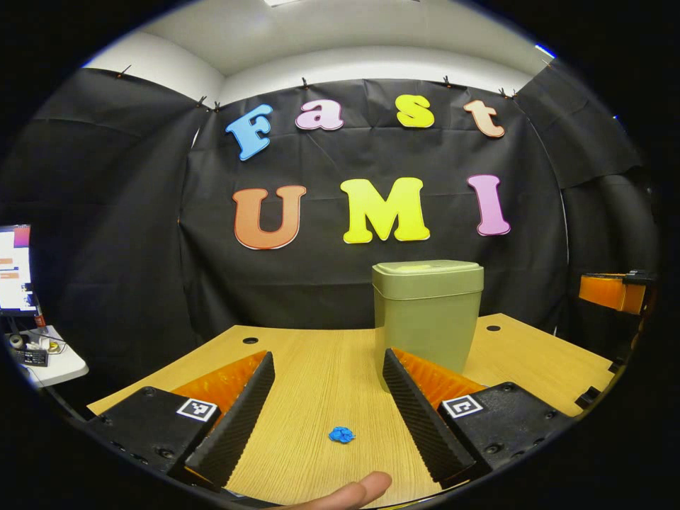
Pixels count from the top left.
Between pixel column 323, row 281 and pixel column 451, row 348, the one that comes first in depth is pixel column 451, row 348.
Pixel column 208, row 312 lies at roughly 77 cm from the camera.
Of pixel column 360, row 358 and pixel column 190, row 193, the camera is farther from pixel column 190, row 193.
